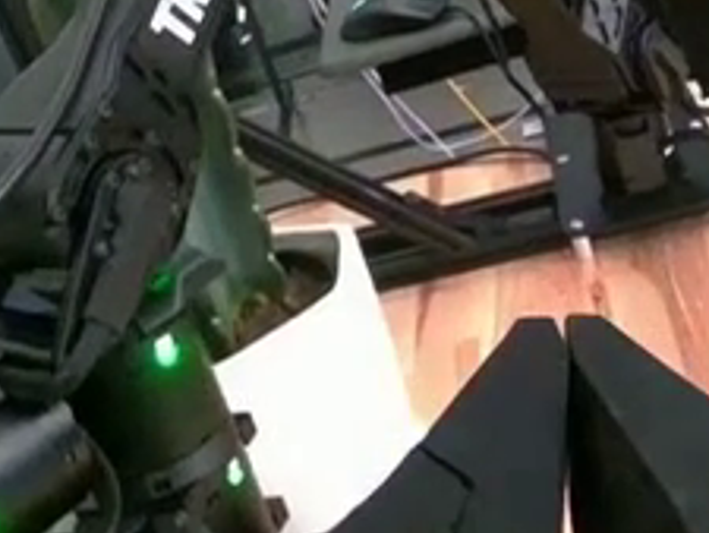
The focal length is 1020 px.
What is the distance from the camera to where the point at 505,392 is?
83 millimetres

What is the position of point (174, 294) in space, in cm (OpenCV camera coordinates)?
(-5.7, 0.8, 34.0)

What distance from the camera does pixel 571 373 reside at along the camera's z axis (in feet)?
0.286

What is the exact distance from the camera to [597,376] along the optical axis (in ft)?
0.281

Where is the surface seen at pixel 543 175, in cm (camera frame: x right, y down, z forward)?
(15.8, -7.6, 82.8)

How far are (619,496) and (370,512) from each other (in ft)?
0.077

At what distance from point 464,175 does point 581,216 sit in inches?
7.21

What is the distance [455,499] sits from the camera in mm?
66

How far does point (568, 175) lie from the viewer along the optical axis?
0.754 metres

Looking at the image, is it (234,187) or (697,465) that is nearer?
(697,465)

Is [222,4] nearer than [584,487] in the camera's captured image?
No

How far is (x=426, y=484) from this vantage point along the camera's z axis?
6.8 centimetres

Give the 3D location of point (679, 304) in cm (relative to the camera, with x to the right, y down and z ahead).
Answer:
(20.6, 2.4, 63.1)

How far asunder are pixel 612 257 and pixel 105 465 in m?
0.472

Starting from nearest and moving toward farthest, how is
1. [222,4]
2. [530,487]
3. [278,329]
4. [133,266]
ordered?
1. [530,487]
2. [133,266]
3. [222,4]
4. [278,329]

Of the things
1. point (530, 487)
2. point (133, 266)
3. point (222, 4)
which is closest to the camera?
point (530, 487)

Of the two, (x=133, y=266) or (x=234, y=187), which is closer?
(x=133, y=266)

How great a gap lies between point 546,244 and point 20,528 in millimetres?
510

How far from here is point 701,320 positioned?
2.005 ft

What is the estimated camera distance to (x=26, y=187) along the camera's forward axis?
0.318m

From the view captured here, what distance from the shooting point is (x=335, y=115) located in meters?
3.411

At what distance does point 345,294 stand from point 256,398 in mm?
65
